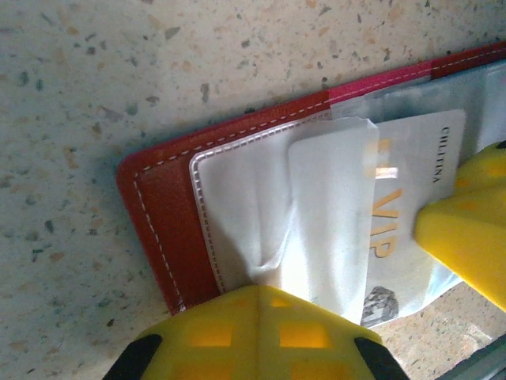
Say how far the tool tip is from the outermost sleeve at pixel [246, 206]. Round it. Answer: 0.03 meters
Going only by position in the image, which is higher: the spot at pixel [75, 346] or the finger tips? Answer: the finger tips
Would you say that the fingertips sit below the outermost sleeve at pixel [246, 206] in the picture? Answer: yes
